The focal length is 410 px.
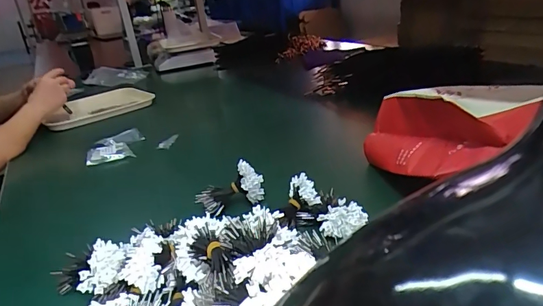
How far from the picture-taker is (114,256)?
428mm

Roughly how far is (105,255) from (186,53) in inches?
48.06

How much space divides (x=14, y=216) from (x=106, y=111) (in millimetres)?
401

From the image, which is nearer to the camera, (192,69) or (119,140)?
(119,140)

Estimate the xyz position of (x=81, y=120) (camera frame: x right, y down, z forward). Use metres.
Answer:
(-0.479, -0.082, 1.035)

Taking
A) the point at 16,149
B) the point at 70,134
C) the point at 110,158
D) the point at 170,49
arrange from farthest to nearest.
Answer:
1. the point at 170,49
2. the point at 70,134
3. the point at 16,149
4. the point at 110,158

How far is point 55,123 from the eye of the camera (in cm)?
103.7

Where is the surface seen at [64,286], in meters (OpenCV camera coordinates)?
(-0.227, 0.146, 0.450)

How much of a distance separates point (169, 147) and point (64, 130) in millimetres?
360

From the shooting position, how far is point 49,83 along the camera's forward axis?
1019 mm

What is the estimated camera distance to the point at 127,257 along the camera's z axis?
16.81 inches

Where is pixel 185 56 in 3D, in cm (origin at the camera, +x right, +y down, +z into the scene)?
(-32.9, -36.8, 156.6)

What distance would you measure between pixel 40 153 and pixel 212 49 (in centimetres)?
84.8

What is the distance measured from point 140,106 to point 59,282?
0.820 meters

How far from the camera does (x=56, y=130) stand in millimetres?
1041

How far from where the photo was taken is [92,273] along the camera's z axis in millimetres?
418

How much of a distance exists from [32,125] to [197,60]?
2.386ft

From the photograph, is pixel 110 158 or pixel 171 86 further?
pixel 171 86

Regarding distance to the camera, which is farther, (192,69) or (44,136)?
(192,69)

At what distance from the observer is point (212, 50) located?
1621mm

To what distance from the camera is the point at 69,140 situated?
1022 mm

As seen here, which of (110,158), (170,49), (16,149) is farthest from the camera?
(170,49)

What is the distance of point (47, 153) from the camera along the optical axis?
0.948m
